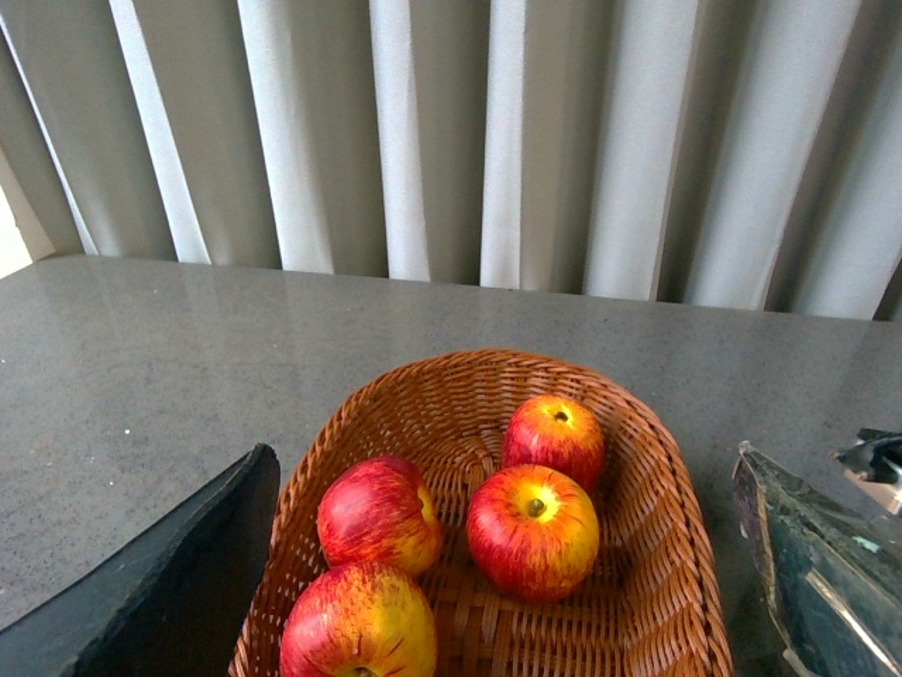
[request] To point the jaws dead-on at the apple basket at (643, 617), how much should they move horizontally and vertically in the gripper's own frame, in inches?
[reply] right by 3.8, then down by 8.3
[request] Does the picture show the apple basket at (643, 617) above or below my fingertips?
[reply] below
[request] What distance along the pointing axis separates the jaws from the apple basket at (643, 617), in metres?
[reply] 0.113
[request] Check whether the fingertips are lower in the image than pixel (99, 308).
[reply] yes
